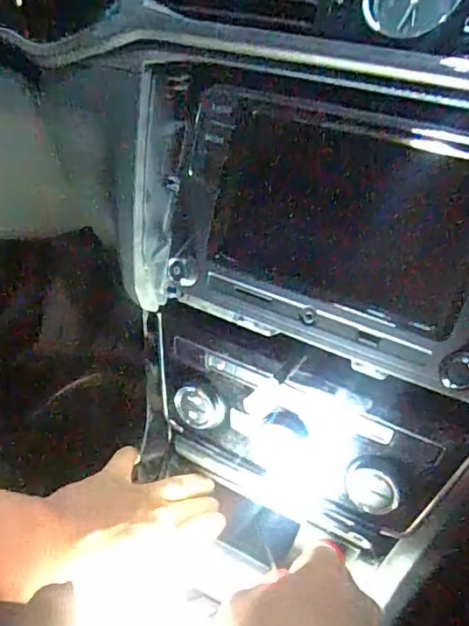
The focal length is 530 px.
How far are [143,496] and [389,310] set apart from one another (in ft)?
0.706

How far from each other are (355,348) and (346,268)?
47 mm

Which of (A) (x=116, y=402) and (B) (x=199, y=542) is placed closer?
(B) (x=199, y=542)

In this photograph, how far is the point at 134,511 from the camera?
0.348 m

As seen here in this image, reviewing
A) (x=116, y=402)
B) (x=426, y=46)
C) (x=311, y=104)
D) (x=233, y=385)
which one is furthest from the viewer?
(x=116, y=402)

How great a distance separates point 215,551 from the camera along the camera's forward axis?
400 mm

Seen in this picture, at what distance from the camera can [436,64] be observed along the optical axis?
0.908ft

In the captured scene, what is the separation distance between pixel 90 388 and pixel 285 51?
72.3cm

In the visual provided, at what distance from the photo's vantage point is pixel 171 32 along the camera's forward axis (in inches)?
13.73

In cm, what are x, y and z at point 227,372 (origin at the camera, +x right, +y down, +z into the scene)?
(-0.5, 4.5, 38.4)

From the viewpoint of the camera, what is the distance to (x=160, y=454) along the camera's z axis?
46.4 cm

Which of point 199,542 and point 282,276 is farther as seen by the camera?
point 199,542

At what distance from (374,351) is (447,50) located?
15.7 cm

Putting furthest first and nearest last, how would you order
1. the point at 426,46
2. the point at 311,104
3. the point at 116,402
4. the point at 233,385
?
1. the point at 116,402
2. the point at 233,385
3. the point at 311,104
4. the point at 426,46

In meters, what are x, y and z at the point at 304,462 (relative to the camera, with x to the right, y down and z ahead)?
(0.052, 0.110, 0.373)

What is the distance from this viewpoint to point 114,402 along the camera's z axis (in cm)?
92.9

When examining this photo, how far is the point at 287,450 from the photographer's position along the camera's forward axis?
0.376 metres

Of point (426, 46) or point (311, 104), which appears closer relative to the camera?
point (426, 46)

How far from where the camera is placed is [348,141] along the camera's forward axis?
30.4 cm

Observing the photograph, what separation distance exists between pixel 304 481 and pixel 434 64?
0.273 m

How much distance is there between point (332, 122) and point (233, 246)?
0.302 ft

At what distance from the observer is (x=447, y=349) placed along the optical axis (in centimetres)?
27.8

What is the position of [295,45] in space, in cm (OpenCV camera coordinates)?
(3.4, -14.7, 30.8)
